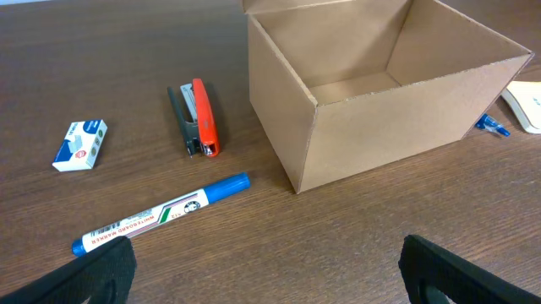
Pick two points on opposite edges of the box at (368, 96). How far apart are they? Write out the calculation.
Actual size ≈ 22.5 cm
Endpoints: (250, 96), (497, 96)
Size in pixels = 497 − 250 = 247 px
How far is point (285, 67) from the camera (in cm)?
19.2
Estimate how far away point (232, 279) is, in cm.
19.8
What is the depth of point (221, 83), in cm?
33.8
